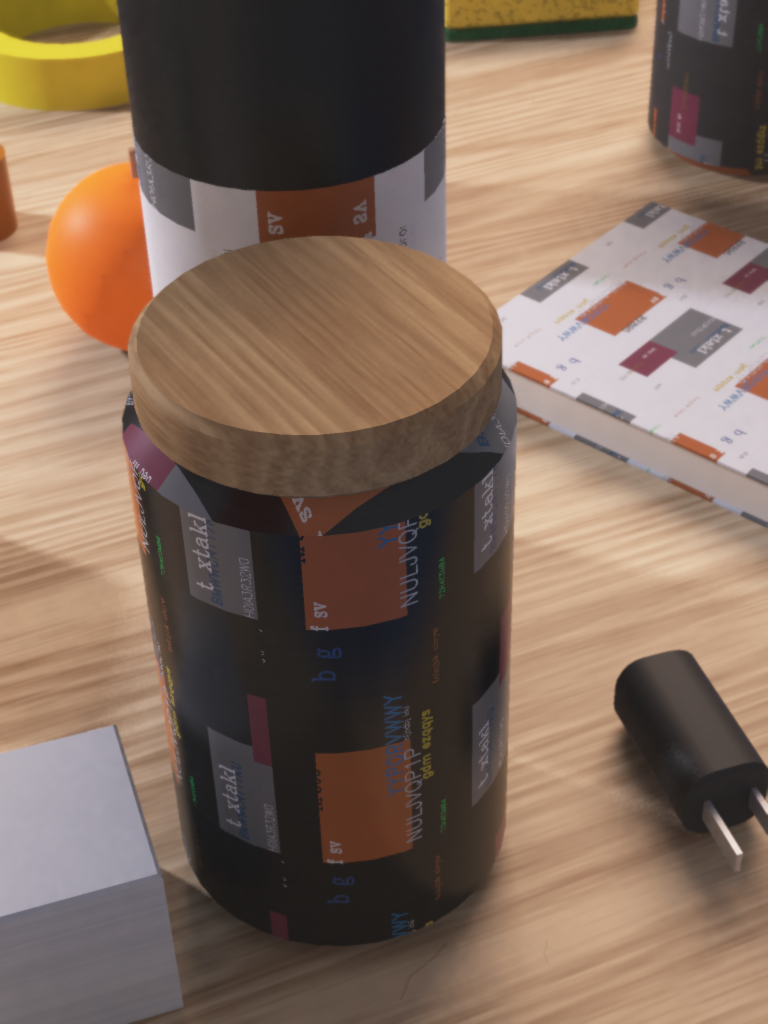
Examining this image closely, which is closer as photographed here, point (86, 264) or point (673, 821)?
point (673, 821)

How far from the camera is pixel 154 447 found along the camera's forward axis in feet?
1.155

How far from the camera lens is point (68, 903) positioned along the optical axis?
376 millimetres

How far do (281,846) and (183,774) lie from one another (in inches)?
1.17

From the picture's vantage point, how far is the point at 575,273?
622 millimetres

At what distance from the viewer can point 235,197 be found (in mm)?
405

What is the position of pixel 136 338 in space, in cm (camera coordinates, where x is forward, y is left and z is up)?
(35.4, 4.9, 3.5)

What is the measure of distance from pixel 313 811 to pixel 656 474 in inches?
8.41

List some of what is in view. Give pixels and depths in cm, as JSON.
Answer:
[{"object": "jar", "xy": [329, 578], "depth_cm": 34.3}]

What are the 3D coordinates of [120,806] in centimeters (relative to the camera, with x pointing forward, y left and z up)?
(39.6, 5.9, -6.6)

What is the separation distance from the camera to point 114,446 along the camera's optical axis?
0.579 meters

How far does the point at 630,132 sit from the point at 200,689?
432mm

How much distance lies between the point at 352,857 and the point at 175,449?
0.110 meters

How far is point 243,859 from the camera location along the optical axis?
406 mm

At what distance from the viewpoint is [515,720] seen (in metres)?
0.479

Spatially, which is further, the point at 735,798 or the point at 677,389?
the point at 677,389

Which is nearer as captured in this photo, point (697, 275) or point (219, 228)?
point (219, 228)

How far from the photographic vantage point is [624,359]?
22.86 inches
